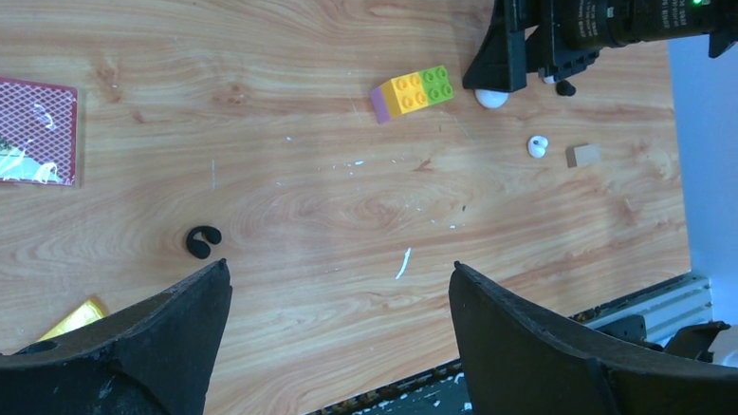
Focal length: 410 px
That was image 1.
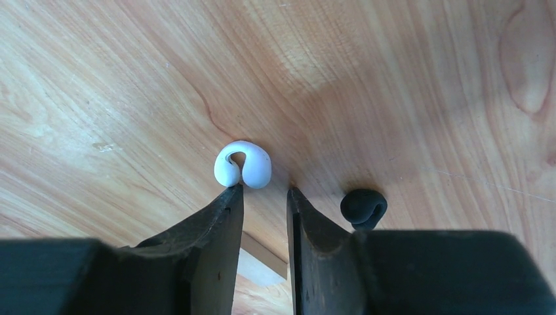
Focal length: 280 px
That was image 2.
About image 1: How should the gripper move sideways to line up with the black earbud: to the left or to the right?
Left.

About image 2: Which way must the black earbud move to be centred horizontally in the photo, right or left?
Left.

